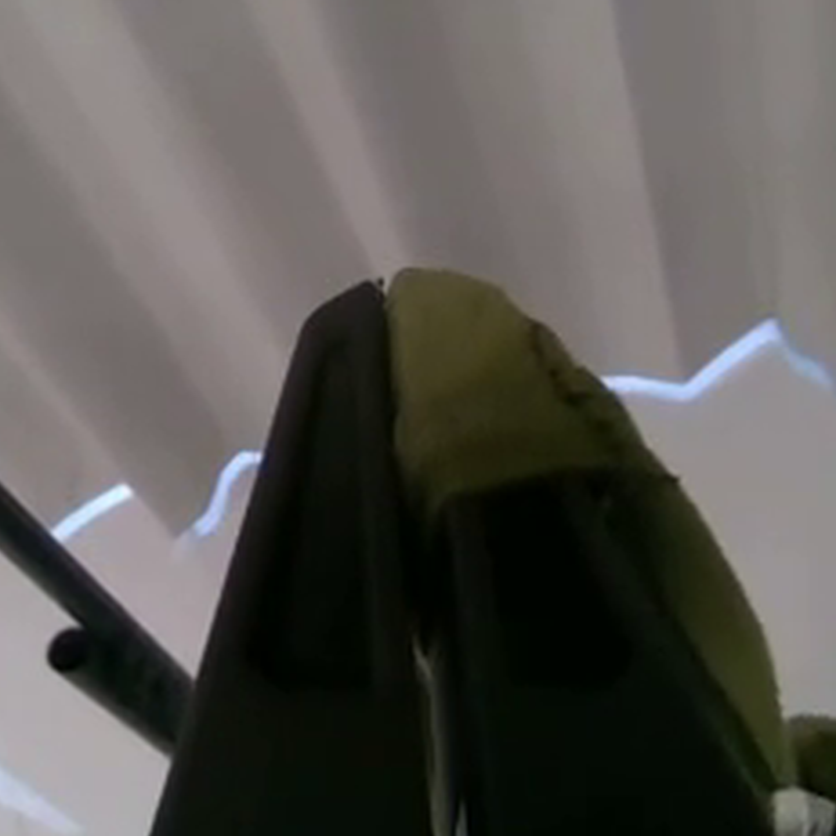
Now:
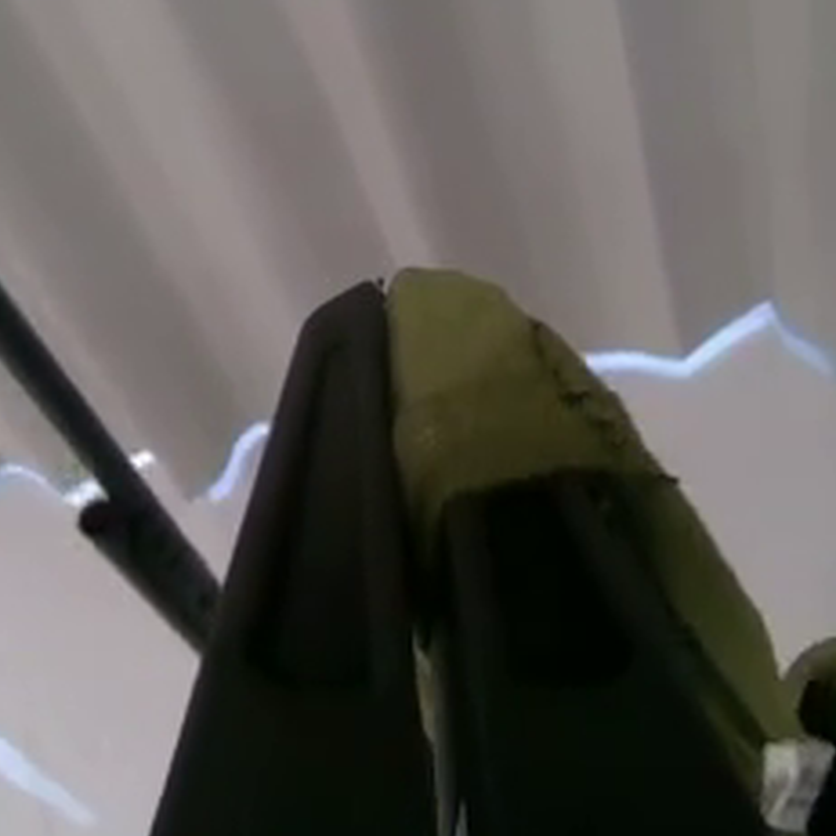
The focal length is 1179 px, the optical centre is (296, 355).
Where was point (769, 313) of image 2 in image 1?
[773, 331]
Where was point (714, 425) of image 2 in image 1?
[720, 452]
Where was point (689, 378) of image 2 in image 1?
[691, 401]
